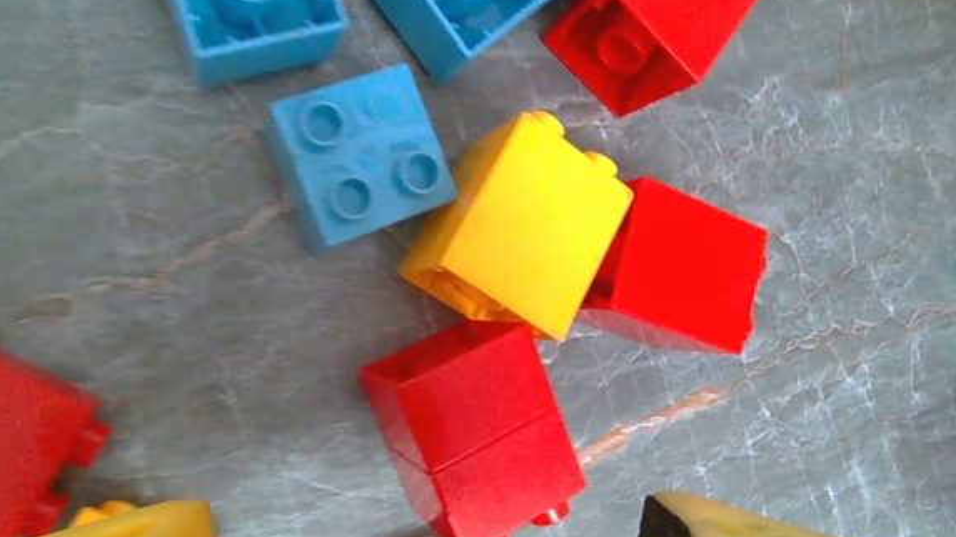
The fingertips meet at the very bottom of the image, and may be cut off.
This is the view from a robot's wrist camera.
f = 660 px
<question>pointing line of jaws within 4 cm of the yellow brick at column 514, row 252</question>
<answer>yes</answer>
